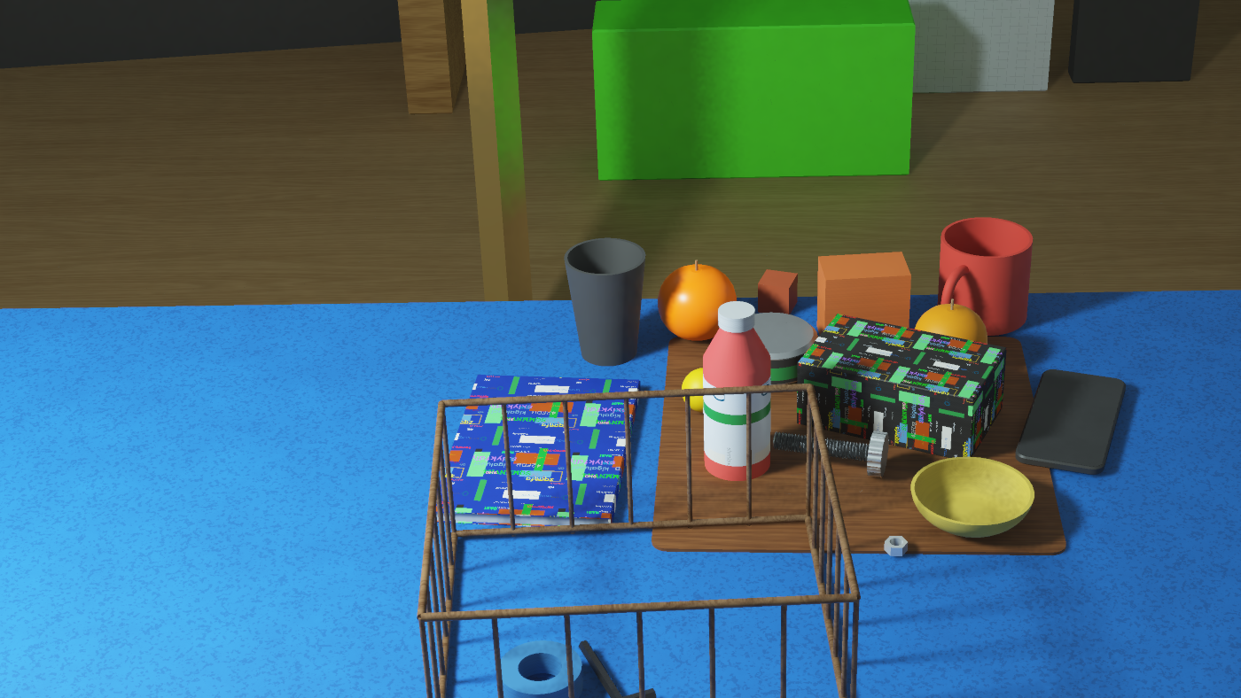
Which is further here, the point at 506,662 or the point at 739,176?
the point at 739,176

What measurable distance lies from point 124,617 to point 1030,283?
7.519 feet

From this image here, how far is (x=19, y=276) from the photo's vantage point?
364.7 centimetres

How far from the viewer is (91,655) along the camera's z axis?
4.843 feet

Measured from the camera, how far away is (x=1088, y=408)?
67.28 inches

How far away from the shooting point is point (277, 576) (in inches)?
61.23

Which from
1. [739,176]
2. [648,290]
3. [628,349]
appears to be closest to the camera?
[628,349]

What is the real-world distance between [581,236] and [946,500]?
7.107 feet

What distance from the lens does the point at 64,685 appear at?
1.45m

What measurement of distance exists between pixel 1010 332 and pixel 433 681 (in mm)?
739

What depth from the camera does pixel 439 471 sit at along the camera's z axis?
4.721ft

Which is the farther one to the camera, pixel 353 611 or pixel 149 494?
pixel 149 494

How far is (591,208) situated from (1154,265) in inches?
42.16

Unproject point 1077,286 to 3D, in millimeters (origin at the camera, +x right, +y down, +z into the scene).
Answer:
(814, -111, 3470)

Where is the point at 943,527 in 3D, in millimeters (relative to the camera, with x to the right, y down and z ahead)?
(256, 142, 1545)

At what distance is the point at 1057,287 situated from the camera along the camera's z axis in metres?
3.47

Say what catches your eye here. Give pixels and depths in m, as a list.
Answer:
- nut (895, 546): 1.542 m
- box (903, 385): 1.649 m

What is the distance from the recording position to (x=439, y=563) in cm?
143.1
